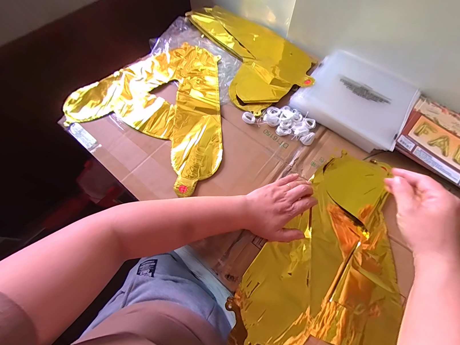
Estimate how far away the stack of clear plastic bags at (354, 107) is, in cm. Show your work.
Edge pixels: (291, 96), (394, 148)
Real span: about 26.5 cm
Apparent span = sqrt((394 - 291)^2 + (148 - 96)^2) = 115 px
Focal length: about 200 px
Depth = focal length * real span / apparent span = 200 * 26.5 / 115 = 46.1 cm
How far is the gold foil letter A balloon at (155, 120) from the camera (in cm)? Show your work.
Edge pixels: (63, 123), (221, 123)
Real span: about 37.2 cm
Apparent span = 221 - 63 = 158 px
Depth = focal length * real span / apparent span = 200 * 37.2 / 158 = 47.1 cm
